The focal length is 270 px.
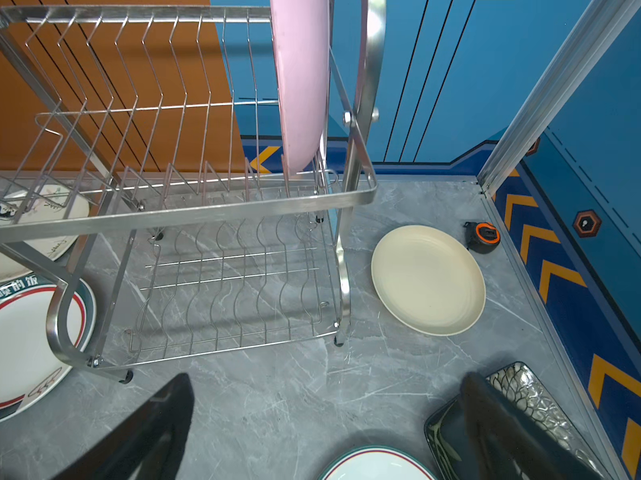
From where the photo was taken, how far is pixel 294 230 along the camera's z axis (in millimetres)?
539

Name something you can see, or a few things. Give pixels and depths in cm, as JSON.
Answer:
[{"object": "tape measure", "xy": [486, 237], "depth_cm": 50.8}, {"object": "plain cream plate", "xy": [428, 280], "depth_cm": 48.5}, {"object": "dish rack", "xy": [200, 212], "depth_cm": 14.6}]

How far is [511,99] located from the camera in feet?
1.700

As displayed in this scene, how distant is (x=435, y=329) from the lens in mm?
436

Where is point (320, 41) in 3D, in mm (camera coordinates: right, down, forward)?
(0, -85, 120)

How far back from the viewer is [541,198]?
53.0 cm

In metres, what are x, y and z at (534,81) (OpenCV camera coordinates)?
(0.404, -0.281, 0.490)

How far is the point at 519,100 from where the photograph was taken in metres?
0.518

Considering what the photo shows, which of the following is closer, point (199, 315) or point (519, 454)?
point (519, 454)

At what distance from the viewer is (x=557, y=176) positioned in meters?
0.495

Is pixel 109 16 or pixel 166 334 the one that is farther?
pixel 166 334

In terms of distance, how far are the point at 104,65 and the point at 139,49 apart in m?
0.074

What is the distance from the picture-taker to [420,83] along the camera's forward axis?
0.491 m

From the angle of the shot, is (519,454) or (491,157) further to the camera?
(491,157)

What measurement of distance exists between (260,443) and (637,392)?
53.0 centimetres

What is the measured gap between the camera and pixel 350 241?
0.532 meters

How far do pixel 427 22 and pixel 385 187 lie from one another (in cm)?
28.8

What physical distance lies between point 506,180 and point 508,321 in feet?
1.086
